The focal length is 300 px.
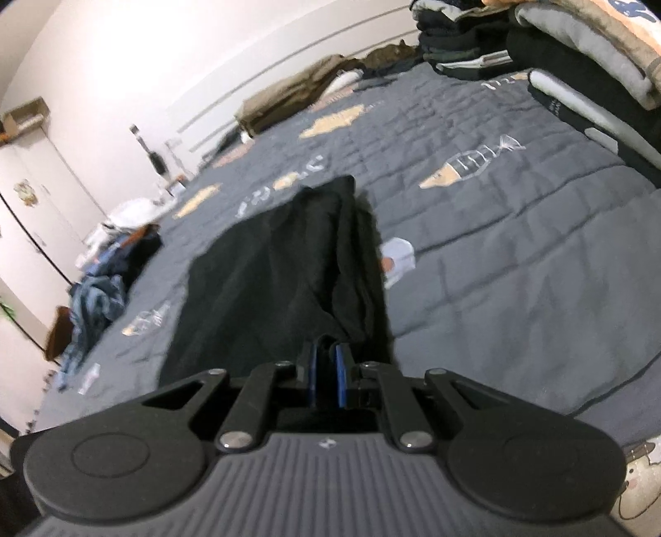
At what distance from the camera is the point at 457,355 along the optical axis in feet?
0.566

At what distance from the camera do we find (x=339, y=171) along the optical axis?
1.624 ft

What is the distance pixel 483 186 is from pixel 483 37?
0.542 m

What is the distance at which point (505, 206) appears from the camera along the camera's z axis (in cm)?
23.5

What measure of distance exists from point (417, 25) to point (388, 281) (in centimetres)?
91.1

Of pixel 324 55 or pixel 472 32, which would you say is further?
pixel 324 55

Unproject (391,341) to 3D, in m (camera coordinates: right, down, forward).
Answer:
(0.045, 0.045, 0.206)

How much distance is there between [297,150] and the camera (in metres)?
0.773

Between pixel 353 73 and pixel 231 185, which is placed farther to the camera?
pixel 353 73

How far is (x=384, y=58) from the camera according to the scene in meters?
1.135

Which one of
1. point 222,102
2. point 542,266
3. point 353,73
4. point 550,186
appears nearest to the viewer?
point 542,266

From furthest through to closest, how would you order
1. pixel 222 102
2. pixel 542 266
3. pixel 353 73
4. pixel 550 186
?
pixel 222 102
pixel 353 73
pixel 550 186
pixel 542 266

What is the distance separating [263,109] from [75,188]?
1933 millimetres

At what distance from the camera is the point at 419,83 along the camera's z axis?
75.0cm

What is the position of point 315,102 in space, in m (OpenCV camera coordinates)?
(-0.060, -0.867, 1.355)

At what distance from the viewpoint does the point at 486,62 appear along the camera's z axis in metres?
0.501

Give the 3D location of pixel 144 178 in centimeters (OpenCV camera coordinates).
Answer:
(-141.9, -76.3, 200.5)

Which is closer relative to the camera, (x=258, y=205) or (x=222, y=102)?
(x=258, y=205)

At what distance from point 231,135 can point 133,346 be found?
5.067 ft

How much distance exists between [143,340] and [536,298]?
0.506m

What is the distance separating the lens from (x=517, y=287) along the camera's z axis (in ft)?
0.582

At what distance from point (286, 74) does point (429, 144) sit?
60.80 inches

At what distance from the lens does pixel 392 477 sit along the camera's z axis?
0.047 metres
